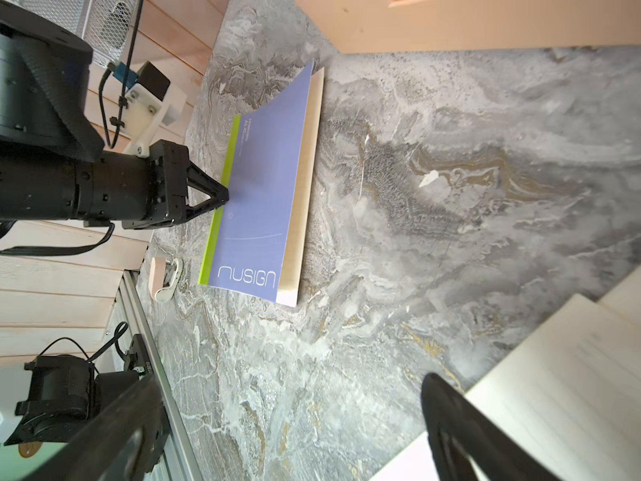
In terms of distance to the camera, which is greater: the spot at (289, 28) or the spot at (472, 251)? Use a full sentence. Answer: Between the spot at (289, 28) and the spot at (472, 251), the greater distance from the camera belongs to the spot at (289, 28).
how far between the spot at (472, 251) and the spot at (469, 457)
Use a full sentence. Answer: Between the spot at (472, 251) and the spot at (469, 457), the distance is 4.0in.
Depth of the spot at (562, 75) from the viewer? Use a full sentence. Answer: Relative to the camera, the spot at (562, 75) sits at a depth of 6.0in.
